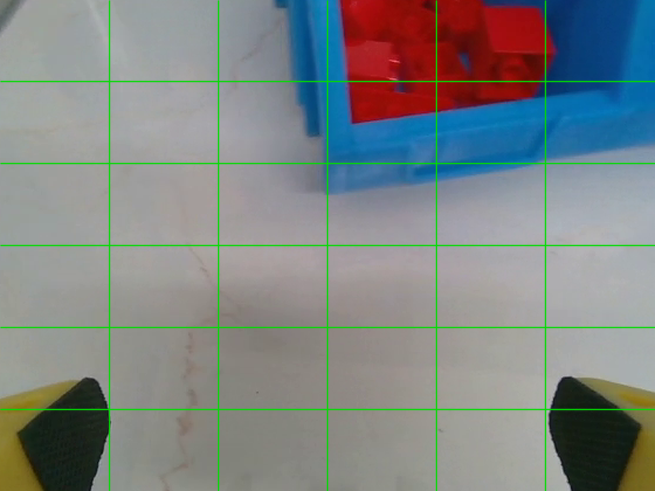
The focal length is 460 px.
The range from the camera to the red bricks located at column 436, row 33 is 29.4 cm.
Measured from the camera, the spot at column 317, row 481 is 18.4 cm away.
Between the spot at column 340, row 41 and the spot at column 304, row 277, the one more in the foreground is the spot at column 340, row 41.
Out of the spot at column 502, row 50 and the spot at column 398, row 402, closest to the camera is the spot at column 398, row 402.
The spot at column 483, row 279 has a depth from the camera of 23.0 cm.
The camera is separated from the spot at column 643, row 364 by 21.0 cm.
